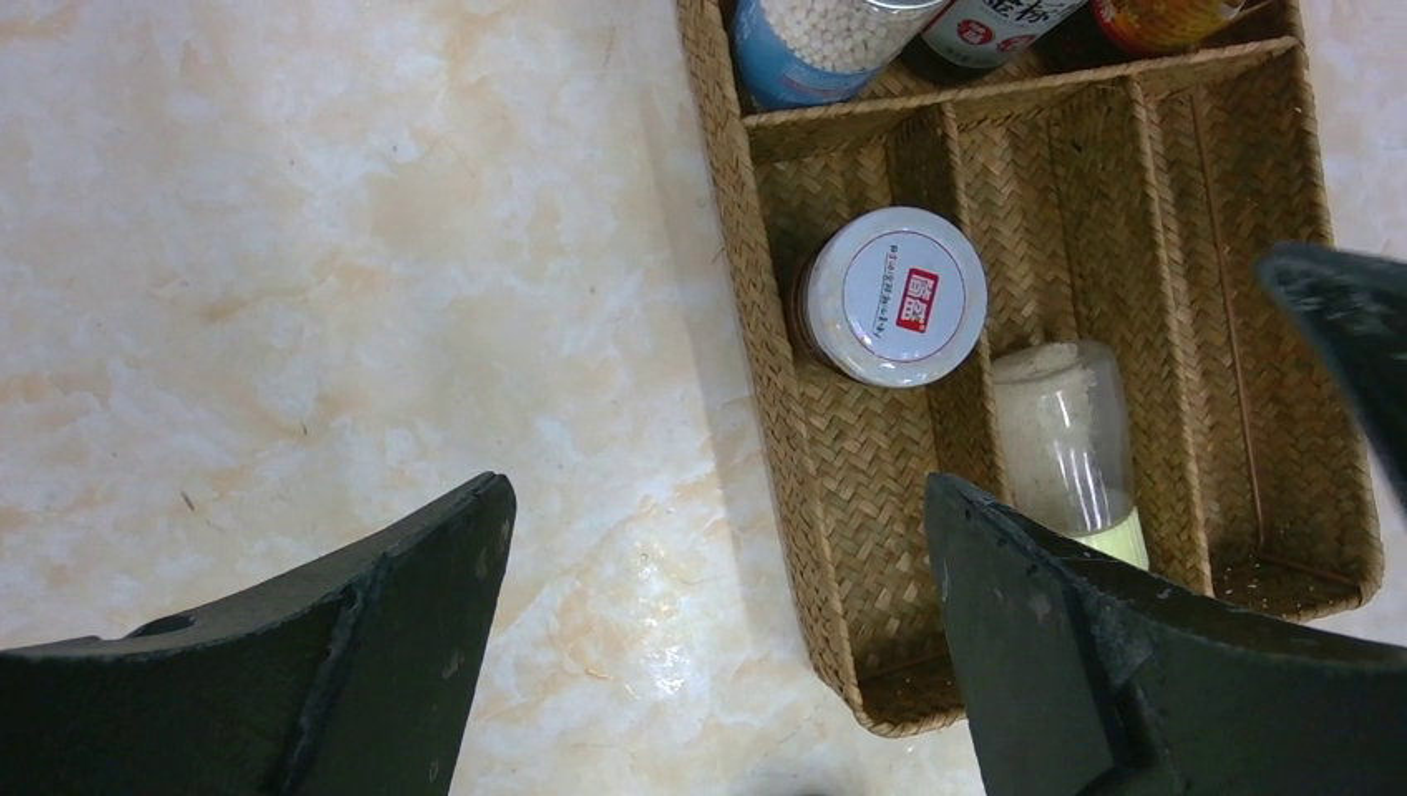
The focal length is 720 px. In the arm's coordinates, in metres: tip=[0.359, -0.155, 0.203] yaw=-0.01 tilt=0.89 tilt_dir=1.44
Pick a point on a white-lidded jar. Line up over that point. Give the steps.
White-lidded jar: at (886, 305)
Spot straight below the gripper: (655, 444)
Offset right in the picture ≈ 0.070 m
Offset up in the picture ≈ 0.052 m
Picture right, in the arm's axes = (cos(yaw), sin(yaw)) = (cos(-0.01), sin(-0.01)) = (1.000, -0.010)
Picture up, in the arm's axes = (-sin(yaw), cos(yaw)) = (0.010, 1.000)
Move = offset right * picture right + offset up * picture up = 0.070 * (1.000, -0.010) + 0.052 * (0.010, 1.000) = (0.071, 0.051) m
New position = tip + move = (0.359, -0.155) + (0.071, 0.051) = (0.430, -0.104) m
Length of the move = sqrt(0.071^2 + 0.051^2) = 0.087 m
Already lined up (within 0.02 m)? 0.087 >= 0.02, so no
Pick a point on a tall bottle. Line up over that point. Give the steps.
Tall bottle: at (954, 37)
Spot straight below the gripper: (655, 444)
Offset right in the picture ≈ 0.120 m
Offset up in the picture ≈ 0.171 m
Picture right, in the arm's axes = (cos(yaw), sin(yaw)) = (cos(-0.01), sin(-0.01)) = (1.000, -0.010)
Picture up, in the arm's axes = (-sin(yaw), cos(yaw)) = (0.010, 1.000)
Move = offset right * picture right + offset up * picture up = 0.120 * (1.000, -0.010) + 0.171 * (0.010, 1.000) = (0.122, 0.170) m
New position = tip + move = (0.359, -0.155) + (0.122, 0.170) = (0.481, 0.015) m
Length of the move = sqrt(0.122^2 + 0.170^2) = 0.209 m
Already lined up (within 0.02 m)? 0.209 >= 0.02, so no
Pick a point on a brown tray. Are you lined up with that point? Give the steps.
Brown tray: at (1120, 178)
Spot straight below the gripper: (655, 444)
Offset right in the picture ≈ 0.199 m
Offset up in the picture ≈ 0.117 m
Picture right, in the arm's axes = (cos(yaw), sin(yaw)) = (cos(-0.01), sin(-0.01)) = (1.000, -0.010)
Picture up, in the arm's axes = (-sin(yaw), cos(yaw)) = (0.010, 1.000)
Move = offset right * picture right + offset up * picture up = 0.199 * (1.000, -0.010) + 0.117 * (0.010, 1.000) = (0.200, 0.115) m
New position = tip + move = (0.359, -0.155) + (0.200, 0.115) = (0.559, -0.040) m
Length of the move = sqrt(0.200^2 + 0.115^2) = 0.231 m
Lined up (within 0.02 m)? 0.231 >= 0.02, so no
